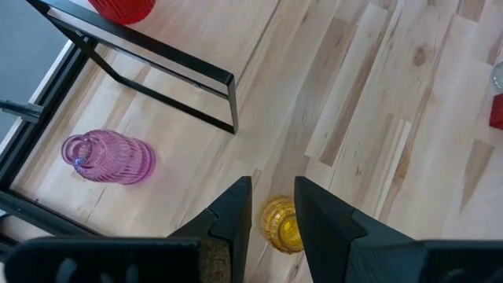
The purple vase located at (112, 158) is approximately 57mm in width.
Between the purple vase located at (112, 158) and the yellow vase located at (278, 218), the distance is 193mm.
